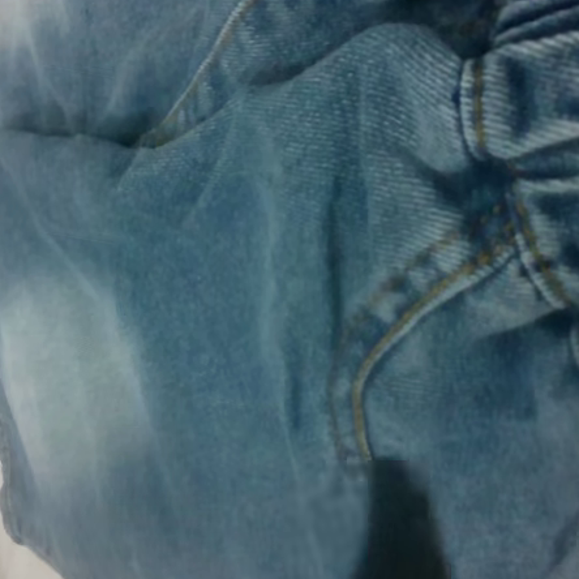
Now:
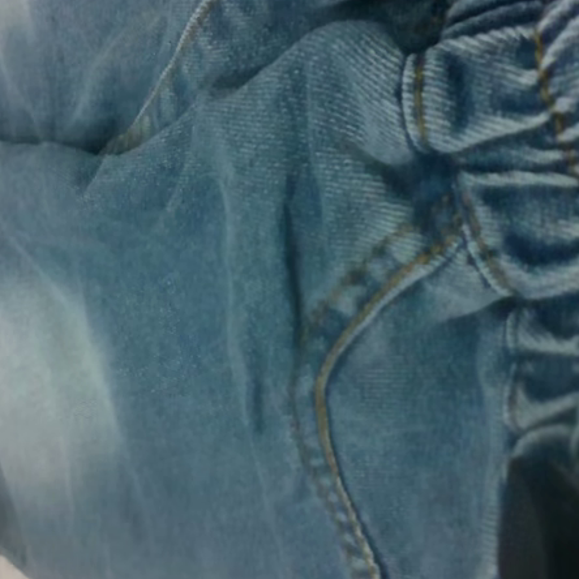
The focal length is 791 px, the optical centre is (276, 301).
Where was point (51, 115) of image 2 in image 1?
[83, 108]
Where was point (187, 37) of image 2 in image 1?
[228, 31]
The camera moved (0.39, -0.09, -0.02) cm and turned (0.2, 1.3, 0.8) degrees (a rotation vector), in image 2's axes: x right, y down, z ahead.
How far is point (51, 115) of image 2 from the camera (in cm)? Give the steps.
In image 1: (83, 108)
Lens distortion: small
Corrected for the turn = (83, 108) rotated by (-0.2, -1.3, -0.8) degrees = (61, 113)
Disparity in x = 61 - 51 = 10 px
Pixels from centre = 61 - 276 = -215 px
Depth = (focal length * move right - pixels from centre * move ahead) / disparity = (791 * 0.39 - (-215) * (-0.02)) / 10 = (308.49 - 4.3) / 10 = 304.19 / 10 = 30.4 cm
